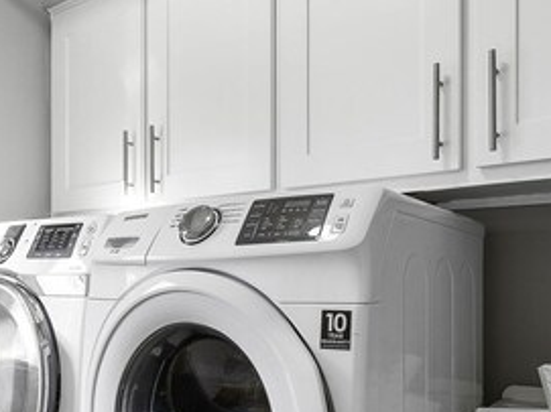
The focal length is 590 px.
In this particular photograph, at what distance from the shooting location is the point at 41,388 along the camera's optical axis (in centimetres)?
141

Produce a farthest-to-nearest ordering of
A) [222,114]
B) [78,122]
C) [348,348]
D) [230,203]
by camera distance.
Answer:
[78,122] → [222,114] → [230,203] → [348,348]

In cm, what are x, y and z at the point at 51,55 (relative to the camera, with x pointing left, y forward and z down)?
(85, 230, -56)

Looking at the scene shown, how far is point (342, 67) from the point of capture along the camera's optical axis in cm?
153

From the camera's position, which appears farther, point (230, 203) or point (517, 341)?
point (517, 341)

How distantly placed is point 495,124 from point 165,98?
3.29 feet

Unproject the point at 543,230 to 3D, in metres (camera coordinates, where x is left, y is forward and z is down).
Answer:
(-0.71, 1.61, 0.07)

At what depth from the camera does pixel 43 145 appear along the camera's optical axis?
89.4 inches

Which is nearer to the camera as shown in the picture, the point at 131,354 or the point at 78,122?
the point at 131,354

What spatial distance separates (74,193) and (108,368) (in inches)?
40.0

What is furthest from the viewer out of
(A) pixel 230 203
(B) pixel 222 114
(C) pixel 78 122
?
(C) pixel 78 122

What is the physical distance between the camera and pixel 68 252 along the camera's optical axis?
1.49 meters

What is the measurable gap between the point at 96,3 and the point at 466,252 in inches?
59.9

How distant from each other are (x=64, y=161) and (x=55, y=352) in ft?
3.10

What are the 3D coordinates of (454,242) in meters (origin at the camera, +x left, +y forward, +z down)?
(-0.42, 1.41, 0.09)

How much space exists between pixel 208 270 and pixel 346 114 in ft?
1.91

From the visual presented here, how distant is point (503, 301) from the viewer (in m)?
1.64

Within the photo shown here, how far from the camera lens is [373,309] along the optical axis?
1.00 meters

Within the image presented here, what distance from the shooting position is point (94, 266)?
1.38m

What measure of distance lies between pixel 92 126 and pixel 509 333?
1504 millimetres

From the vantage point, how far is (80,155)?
2122mm

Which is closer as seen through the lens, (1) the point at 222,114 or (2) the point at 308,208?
(2) the point at 308,208

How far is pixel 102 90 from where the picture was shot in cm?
207
